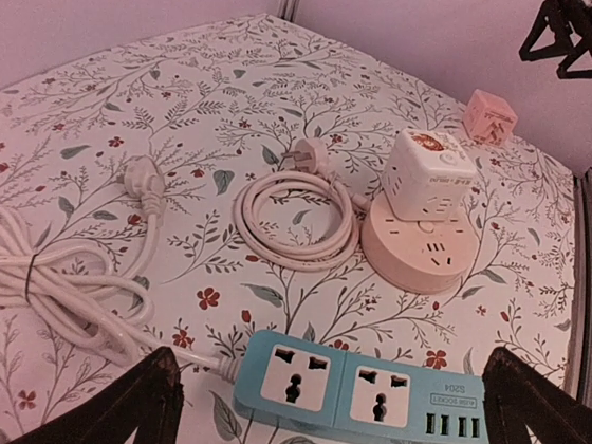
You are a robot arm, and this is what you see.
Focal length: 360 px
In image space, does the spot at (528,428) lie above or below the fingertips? below
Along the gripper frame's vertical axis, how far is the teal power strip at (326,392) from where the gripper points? down 87 millimetres
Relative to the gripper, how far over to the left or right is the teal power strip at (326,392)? left 3 millimetres
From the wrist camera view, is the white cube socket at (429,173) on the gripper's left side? no
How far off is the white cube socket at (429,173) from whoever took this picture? approximately 259 millimetres
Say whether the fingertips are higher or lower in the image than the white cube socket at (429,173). lower
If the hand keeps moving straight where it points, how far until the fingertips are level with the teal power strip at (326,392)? approximately 50 millimetres
